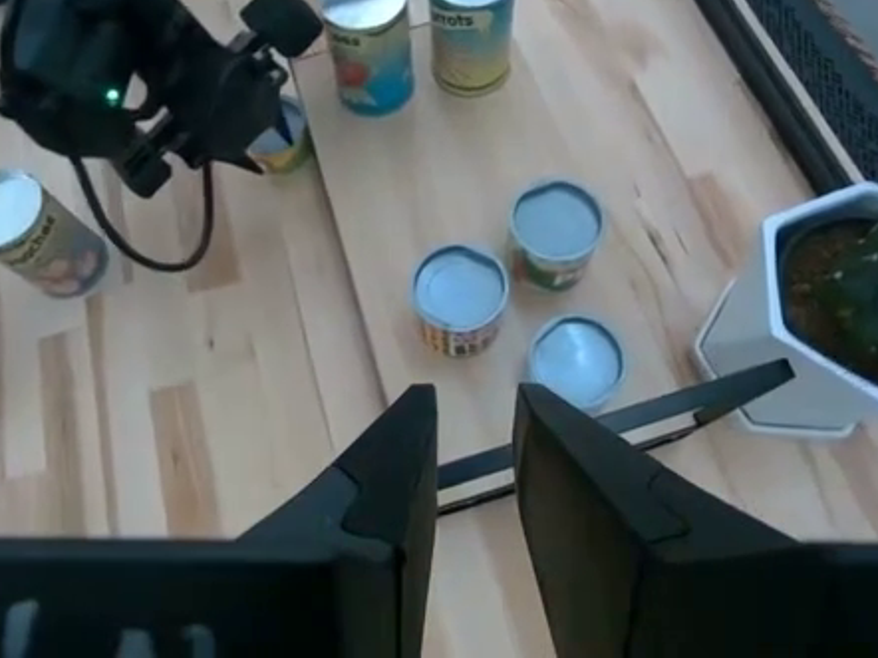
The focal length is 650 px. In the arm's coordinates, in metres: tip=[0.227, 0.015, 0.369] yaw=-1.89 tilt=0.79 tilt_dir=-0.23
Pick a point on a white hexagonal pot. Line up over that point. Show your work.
White hexagonal pot: pixel (829, 400)
Going straight down, the gripper lands at: (480, 552)
Gap right in the picture ≈ 0.212 m
Gap up in the picture ≈ 0.079 m
Picture right, in the arm's axes = (cos(yaw), sin(yaw)) = (cos(-1.89), sin(-1.89)) = (-0.314, -0.949)
Picture up, in the arm's axes = (-sin(yaw), cos(yaw)) = (0.949, -0.314)
Move = gap right × picture right + gap up × picture up = 0.212 × (-0.314, -0.949) + 0.079 × (0.949, -0.314) = (0.008, -0.226) m
New position = tip + move = (0.227, 0.015) + (0.008, -0.226) = (0.235, -0.211) m
Distance to move = √(0.008² + (-0.226)²) = 0.226 m
Already lined up (within 0.02 m)? 0.226 ≥ 0.02, so no
